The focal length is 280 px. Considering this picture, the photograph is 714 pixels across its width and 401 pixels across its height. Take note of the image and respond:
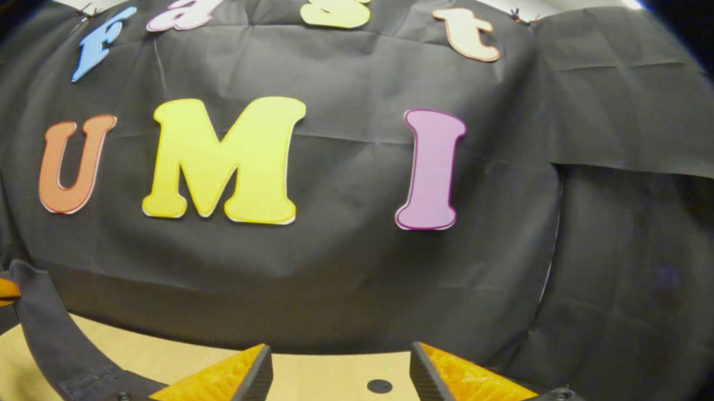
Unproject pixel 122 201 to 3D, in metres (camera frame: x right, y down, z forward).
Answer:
(-0.563, -0.023, 0.494)

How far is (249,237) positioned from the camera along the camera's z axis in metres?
0.563

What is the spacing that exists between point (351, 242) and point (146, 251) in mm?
493

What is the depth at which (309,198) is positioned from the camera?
59.3 cm

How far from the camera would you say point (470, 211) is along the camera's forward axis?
69.1 cm

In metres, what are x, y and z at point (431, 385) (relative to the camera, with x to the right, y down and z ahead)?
(0.033, 0.086, 0.089)

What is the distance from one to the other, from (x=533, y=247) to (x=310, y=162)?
0.694 m

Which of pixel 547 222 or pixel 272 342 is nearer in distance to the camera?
pixel 272 342

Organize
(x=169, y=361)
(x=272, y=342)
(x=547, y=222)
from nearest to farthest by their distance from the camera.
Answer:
(x=169, y=361), (x=272, y=342), (x=547, y=222)

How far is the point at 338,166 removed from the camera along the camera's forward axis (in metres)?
0.608

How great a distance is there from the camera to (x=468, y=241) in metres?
0.695

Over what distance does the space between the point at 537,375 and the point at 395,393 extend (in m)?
0.606

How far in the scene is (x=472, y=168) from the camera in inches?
26.73

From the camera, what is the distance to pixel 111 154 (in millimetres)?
490

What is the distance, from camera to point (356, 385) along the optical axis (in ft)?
1.552

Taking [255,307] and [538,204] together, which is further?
[538,204]

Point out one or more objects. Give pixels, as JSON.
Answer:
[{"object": "jeans", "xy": [59, 341]}]

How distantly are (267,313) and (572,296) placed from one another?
0.894 metres
